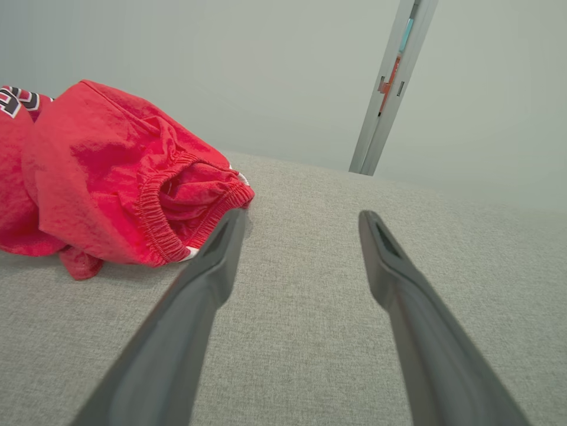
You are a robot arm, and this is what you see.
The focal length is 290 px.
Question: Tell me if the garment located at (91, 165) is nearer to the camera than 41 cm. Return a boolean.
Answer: true

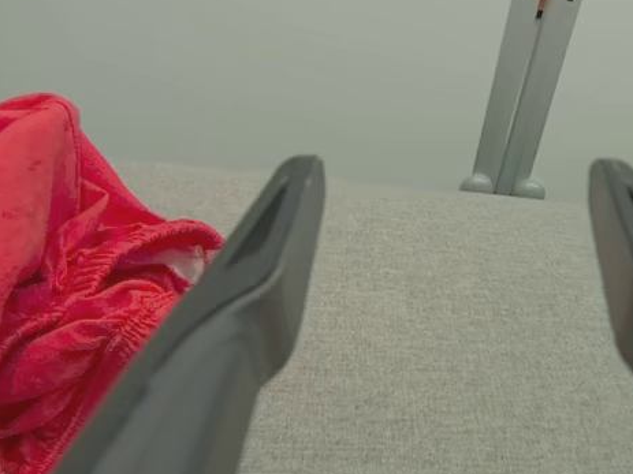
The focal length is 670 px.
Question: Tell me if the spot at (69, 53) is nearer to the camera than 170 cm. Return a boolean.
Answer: true

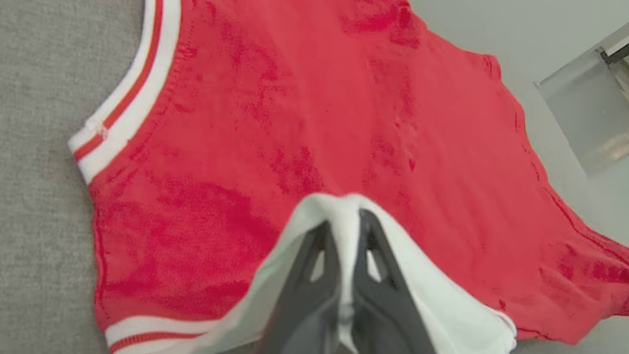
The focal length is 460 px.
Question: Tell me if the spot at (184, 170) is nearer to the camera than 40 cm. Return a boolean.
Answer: true

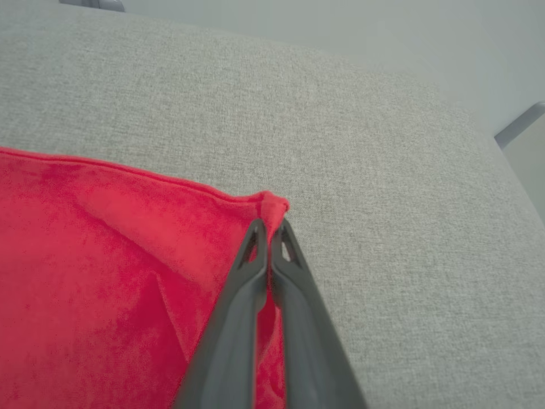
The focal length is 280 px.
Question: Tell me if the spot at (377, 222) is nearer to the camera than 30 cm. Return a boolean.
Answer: true

